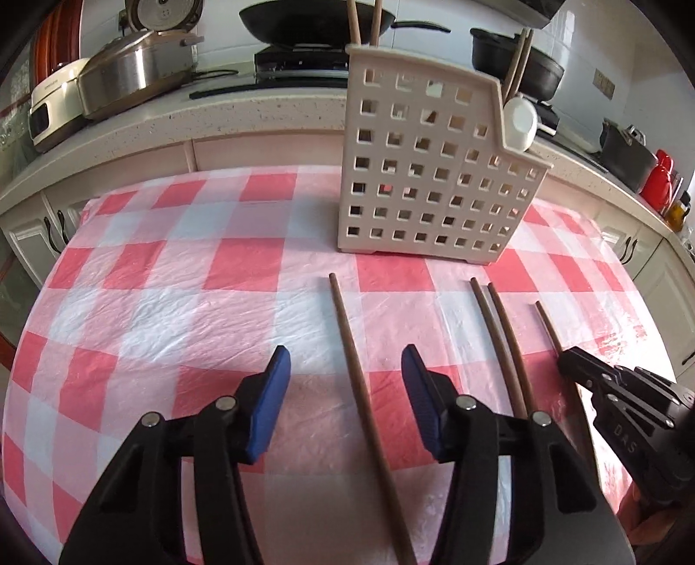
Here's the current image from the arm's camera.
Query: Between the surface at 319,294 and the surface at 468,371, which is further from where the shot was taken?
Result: The surface at 319,294
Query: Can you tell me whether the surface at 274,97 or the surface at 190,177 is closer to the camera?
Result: The surface at 274,97
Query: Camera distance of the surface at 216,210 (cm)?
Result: 23.7 cm
